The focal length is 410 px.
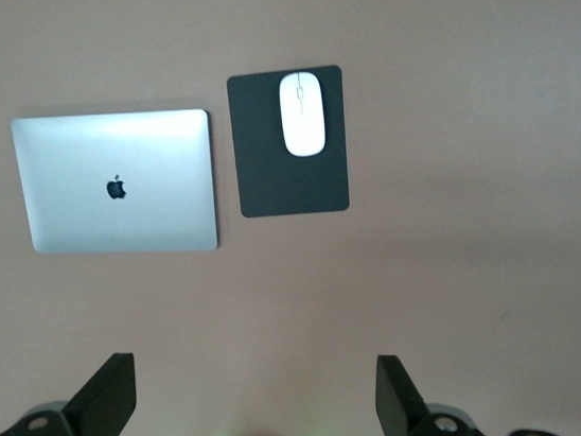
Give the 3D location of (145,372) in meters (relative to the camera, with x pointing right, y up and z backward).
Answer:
(-0.250, -0.268, -0.699)

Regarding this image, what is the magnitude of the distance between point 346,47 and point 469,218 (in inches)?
12.05

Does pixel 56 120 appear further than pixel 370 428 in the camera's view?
No

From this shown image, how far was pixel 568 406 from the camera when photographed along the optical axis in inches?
26.61

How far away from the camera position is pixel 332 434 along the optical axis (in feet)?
2.33

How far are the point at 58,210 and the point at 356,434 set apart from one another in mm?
620

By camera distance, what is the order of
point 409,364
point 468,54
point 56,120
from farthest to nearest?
point 409,364, point 56,120, point 468,54

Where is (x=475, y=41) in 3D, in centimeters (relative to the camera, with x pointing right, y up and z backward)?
(25.2, 24.0, -56.3)

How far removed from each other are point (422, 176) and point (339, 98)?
0.17 m

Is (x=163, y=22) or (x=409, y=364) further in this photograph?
(x=409, y=364)

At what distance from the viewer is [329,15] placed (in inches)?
22.20

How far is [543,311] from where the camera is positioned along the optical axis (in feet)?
2.11

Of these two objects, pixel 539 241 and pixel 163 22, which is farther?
pixel 539 241

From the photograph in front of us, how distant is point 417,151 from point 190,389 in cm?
54.1

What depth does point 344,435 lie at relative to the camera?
70.8cm

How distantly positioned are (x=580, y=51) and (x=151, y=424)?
0.89 m

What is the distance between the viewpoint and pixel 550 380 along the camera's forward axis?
2.189 ft

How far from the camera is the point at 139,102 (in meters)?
0.60

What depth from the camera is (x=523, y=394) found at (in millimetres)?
675

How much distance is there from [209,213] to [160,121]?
15.3 cm

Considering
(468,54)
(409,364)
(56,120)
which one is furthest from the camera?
(409,364)

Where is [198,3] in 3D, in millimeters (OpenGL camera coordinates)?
(-128, 298, -567)

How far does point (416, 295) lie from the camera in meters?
0.65
